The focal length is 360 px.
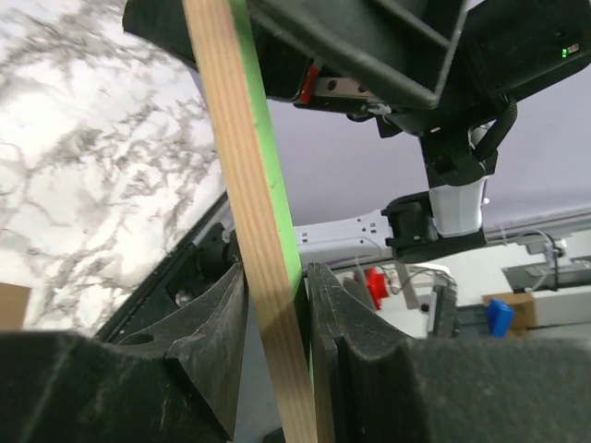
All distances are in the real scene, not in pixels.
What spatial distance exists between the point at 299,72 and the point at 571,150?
2.263 ft

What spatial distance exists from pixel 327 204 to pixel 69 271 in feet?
1.929

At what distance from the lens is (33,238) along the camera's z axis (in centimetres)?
40.6

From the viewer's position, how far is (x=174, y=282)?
0.583m

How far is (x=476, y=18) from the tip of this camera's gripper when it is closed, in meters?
0.188

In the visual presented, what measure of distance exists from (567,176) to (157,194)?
0.759 m

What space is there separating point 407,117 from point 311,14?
160 millimetres

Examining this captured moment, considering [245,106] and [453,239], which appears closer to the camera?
[245,106]

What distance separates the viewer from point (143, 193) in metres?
0.567

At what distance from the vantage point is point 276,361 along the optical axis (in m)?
0.125

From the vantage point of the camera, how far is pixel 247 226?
12.0 centimetres

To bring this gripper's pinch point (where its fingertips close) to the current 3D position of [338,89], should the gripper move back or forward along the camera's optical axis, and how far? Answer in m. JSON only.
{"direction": "forward", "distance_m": 0.037}

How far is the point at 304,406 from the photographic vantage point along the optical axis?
12.5cm

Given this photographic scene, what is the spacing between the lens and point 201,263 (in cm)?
63.4

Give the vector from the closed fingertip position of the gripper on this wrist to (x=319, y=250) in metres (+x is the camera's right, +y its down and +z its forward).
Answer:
(0.038, 0.019, 0.402)

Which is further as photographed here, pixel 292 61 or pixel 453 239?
pixel 453 239

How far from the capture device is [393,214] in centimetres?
52.3

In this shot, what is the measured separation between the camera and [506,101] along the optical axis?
9.46 inches

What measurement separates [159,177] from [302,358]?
55.3 cm

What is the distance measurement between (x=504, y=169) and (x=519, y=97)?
0.524 meters

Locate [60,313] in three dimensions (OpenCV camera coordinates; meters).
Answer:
(-0.275, 0.101, 0.414)

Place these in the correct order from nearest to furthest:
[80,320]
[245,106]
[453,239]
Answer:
[245,106] < [80,320] < [453,239]

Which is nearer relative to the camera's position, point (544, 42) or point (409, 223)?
point (544, 42)

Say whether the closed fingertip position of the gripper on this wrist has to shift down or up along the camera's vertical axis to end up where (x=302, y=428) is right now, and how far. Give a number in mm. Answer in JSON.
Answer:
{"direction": "down", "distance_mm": 53}

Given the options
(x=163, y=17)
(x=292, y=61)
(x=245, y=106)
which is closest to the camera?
(x=245, y=106)

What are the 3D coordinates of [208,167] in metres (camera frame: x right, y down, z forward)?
(-0.184, -0.120, 0.741)

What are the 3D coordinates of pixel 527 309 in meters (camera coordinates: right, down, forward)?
(1.834, 0.669, 2.856)
